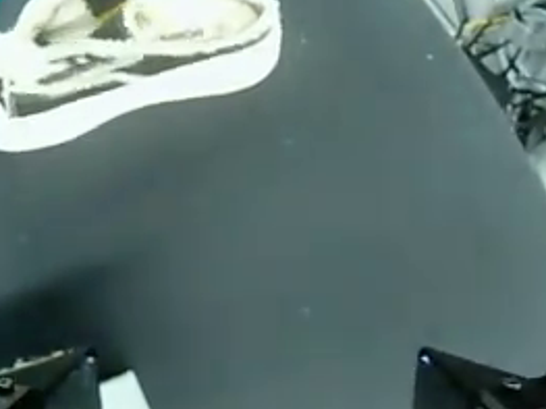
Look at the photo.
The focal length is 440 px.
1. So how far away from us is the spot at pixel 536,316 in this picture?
I'd estimate 289 mm.
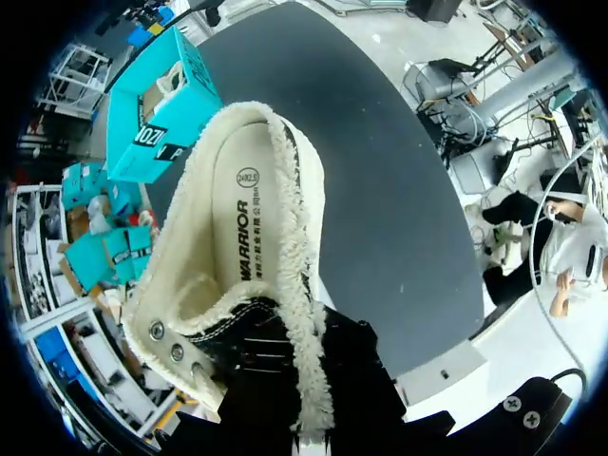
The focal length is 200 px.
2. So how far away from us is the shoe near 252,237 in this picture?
I'd estimate 113 mm.
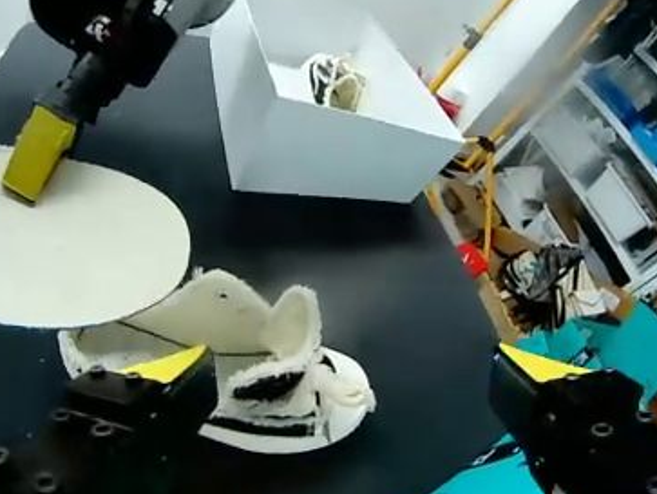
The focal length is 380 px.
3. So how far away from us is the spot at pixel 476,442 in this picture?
I'd estimate 386 mm.
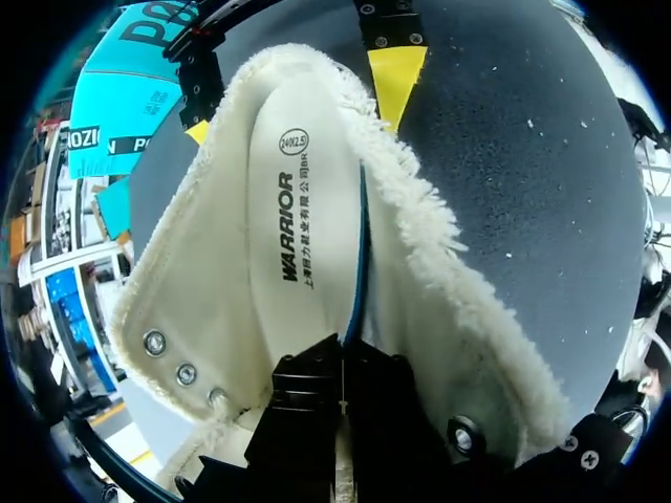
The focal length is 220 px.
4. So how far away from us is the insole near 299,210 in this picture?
I'd estimate 87 mm.
